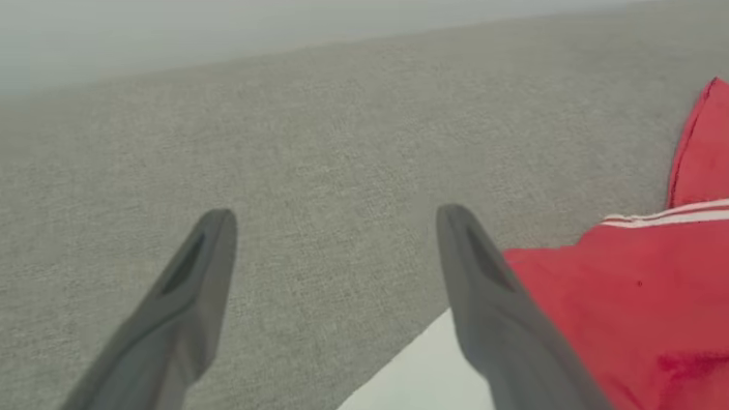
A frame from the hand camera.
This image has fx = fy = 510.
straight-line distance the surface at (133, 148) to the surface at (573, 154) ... 27.3 cm
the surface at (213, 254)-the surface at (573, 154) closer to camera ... the surface at (213, 254)
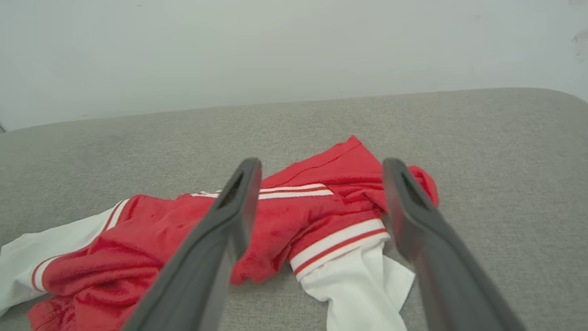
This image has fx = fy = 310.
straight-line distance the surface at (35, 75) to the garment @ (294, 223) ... 82.7 cm
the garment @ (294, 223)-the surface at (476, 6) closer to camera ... the garment @ (294, 223)
